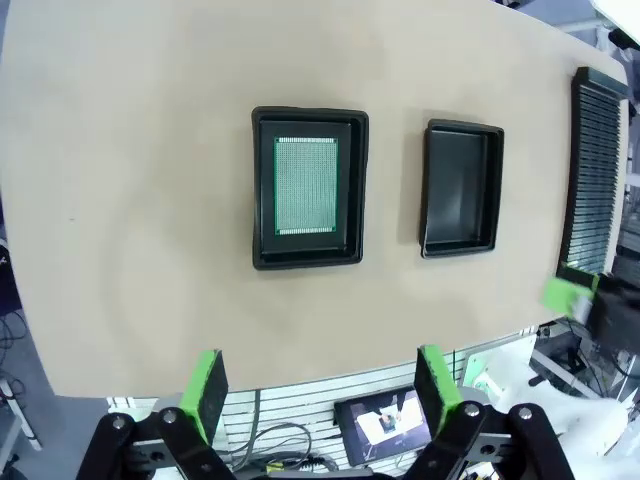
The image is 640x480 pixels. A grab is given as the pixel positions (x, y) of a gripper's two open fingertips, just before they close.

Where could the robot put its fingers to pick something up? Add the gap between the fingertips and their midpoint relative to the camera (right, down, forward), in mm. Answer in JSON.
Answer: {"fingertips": [[465, 226], [465, 263]], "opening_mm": 60, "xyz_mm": [225, 1, 528]}

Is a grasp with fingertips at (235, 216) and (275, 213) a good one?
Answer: Yes

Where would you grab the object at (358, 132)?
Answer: [[335, 197], [371, 196]]

